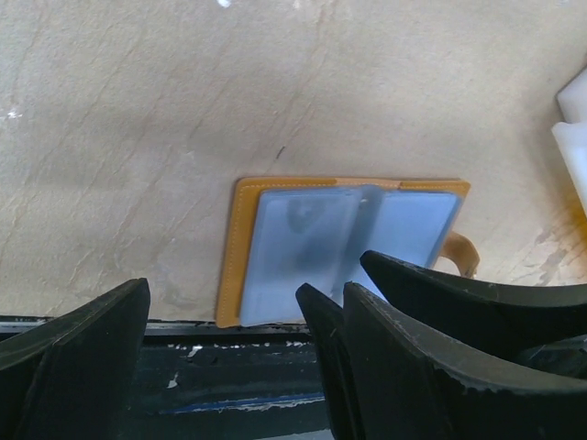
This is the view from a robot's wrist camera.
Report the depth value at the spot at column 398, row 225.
24.8 cm
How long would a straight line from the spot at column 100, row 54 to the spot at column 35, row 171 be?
5.7 cm
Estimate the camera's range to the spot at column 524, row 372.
7.3 cm
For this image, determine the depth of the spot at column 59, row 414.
7.8 cm
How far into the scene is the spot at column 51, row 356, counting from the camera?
7.5 cm
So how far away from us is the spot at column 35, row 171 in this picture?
15.8 cm
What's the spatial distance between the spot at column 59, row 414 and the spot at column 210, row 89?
13.5 cm
